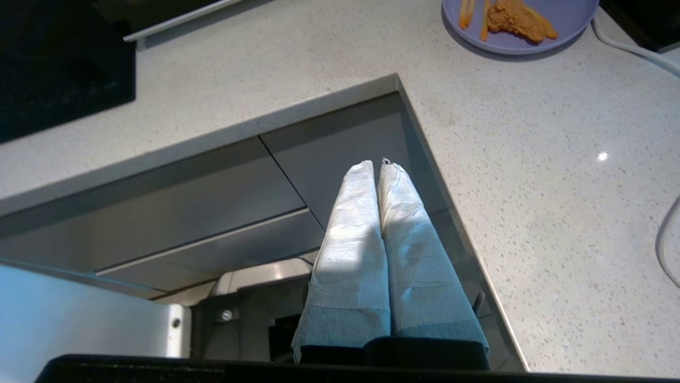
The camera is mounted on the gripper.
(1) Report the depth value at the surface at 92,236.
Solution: 69.6 cm
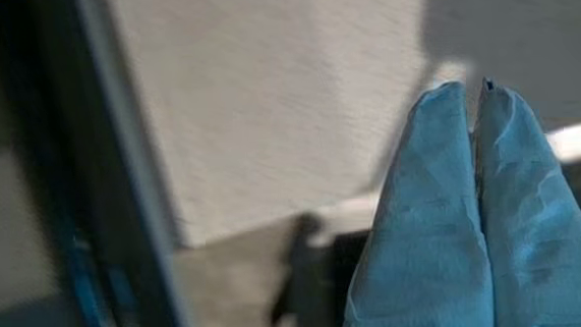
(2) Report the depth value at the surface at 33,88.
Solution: 43.1 cm
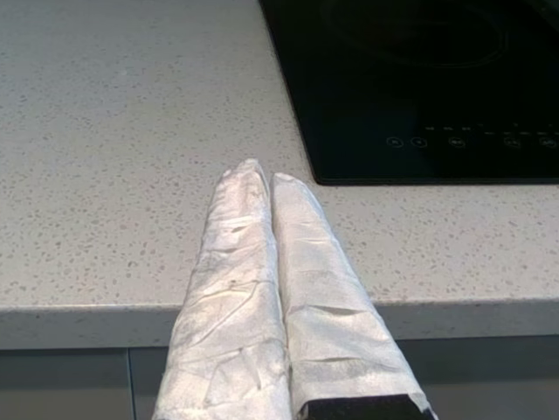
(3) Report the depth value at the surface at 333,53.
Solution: 54.2 cm
